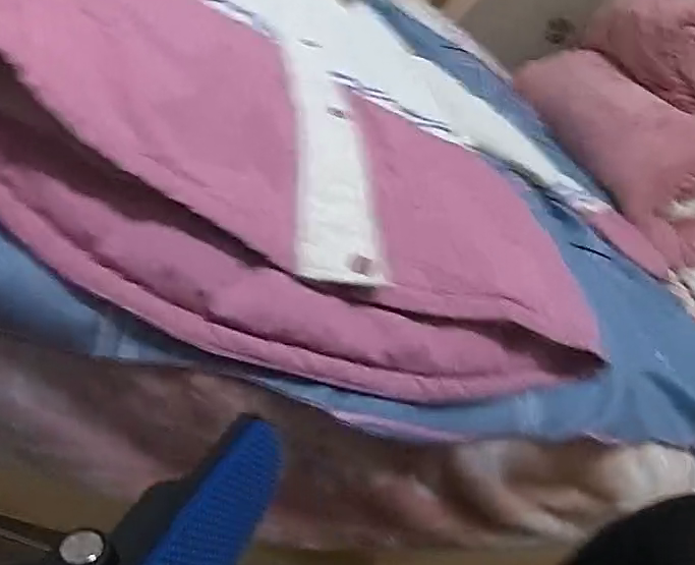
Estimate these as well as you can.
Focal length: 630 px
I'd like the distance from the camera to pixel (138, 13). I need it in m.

0.357

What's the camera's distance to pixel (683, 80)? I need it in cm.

102.0

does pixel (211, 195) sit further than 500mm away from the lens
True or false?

false

